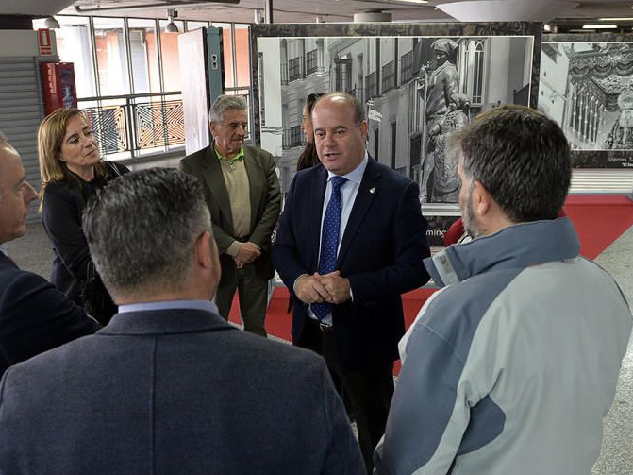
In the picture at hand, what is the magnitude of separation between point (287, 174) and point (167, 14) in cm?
1492

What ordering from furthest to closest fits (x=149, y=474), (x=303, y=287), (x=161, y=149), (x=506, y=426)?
(x=161, y=149)
(x=303, y=287)
(x=506, y=426)
(x=149, y=474)

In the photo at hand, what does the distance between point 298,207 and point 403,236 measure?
1.74 feet

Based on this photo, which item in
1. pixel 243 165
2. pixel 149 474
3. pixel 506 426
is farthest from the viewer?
pixel 243 165

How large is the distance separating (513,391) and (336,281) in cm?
138

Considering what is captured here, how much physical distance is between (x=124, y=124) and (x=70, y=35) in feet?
17.5

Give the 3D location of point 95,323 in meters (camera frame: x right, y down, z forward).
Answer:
(-0.60, 0.23, 1.77)

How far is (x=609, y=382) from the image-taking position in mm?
1414

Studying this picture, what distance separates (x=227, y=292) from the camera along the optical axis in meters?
4.01

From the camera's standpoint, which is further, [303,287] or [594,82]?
[594,82]

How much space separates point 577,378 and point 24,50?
27.7 ft

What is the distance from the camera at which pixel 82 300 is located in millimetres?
2997

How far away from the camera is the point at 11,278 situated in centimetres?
160

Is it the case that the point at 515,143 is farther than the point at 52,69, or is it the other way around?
the point at 52,69

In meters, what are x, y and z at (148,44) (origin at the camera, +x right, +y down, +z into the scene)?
(-5.00, -5.74, 19.39)

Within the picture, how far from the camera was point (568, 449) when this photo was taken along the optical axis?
1.38 meters

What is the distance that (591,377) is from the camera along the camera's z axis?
1357 millimetres

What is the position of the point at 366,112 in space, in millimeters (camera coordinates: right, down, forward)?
(401, -993, 5115)

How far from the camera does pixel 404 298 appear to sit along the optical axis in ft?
19.0

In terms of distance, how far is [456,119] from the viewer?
504 centimetres

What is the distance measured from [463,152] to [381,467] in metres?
0.76

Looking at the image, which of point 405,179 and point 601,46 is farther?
point 601,46

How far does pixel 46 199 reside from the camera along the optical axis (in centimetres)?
305
